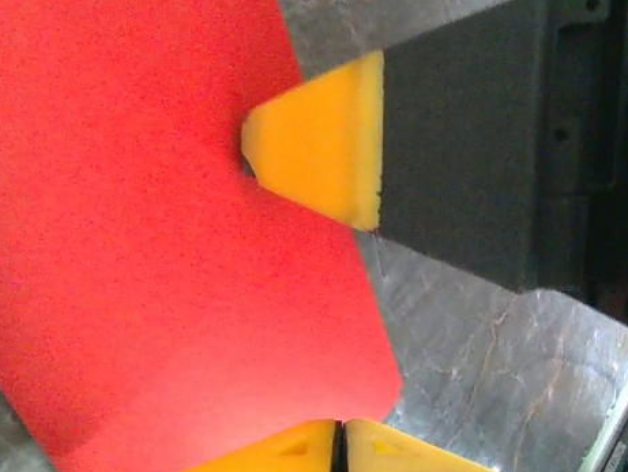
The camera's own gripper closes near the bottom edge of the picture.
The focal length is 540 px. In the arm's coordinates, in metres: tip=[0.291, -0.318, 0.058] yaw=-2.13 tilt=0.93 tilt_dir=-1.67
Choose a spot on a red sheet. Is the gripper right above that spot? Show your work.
Red sheet: at (162, 314)
Where the gripper would land: (197, 394)
Offset right in the picture ≈ -0.008 m
Offset up in the picture ≈ 0.021 m
Picture right, in the arm's axes = (cos(yaw), sin(yaw)) = (cos(-2.13), sin(-2.13)) = (-0.531, -0.848)
Picture up, in the arm's axes = (-sin(yaw), cos(yaw)) = (0.848, -0.531)
Move = offset right × picture right + offset up × picture up = -0.008 × (-0.531, -0.848) + 0.021 × (0.848, -0.531) = (0.022, -0.004) m
Goal = tip + move = (0.291, -0.318) + (0.022, -0.004) = (0.313, -0.322) m
Length of the move = √(0.022² + (-0.004)²) = 0.022 m
Lined up (within 0.02 m)? 0.022 ≥ 0.02, so no
